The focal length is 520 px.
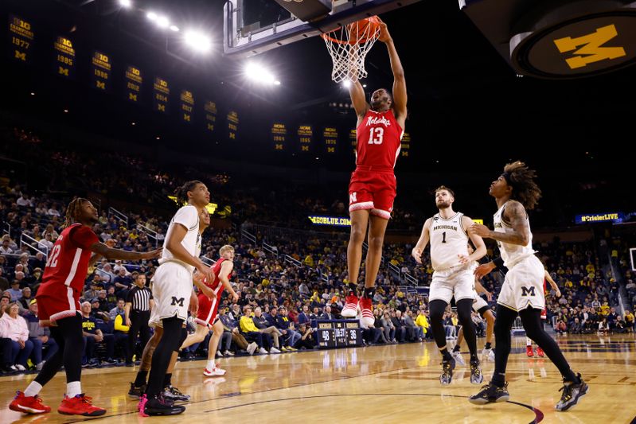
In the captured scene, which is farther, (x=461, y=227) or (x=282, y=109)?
(x=282, y=109)

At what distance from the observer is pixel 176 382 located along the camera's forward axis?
7360mm

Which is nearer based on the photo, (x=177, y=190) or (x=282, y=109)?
(x=177, y=190)

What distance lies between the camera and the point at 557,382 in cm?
647

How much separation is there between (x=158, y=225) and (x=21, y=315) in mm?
11796

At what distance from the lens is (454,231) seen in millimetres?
6619

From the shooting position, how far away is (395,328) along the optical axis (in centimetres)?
1897

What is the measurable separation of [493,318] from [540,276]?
448 centimetres

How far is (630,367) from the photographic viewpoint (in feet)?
25.9

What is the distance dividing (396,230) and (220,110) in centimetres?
1320

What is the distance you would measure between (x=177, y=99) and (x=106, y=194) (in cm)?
601

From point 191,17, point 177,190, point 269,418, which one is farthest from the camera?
point 191,17

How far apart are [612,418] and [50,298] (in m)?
5.07

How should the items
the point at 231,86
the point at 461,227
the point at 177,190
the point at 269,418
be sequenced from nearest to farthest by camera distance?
1. the point at 269,418
2. the point at 177,190
3. the point at 461,227
4. the point at 231,86

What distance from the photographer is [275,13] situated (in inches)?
228

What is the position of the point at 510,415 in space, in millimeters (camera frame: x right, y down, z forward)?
(1642, 1737, 4401)

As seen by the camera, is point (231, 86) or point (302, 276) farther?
point (231, 86)

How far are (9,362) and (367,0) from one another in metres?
8.38

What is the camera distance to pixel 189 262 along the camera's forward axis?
4.71 metres

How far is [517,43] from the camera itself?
228 inches

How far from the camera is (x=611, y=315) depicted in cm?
2292

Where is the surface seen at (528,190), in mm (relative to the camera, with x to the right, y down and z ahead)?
(2217, -227, 5443)

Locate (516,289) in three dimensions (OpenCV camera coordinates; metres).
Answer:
(1.95, 0.76, 5.08)
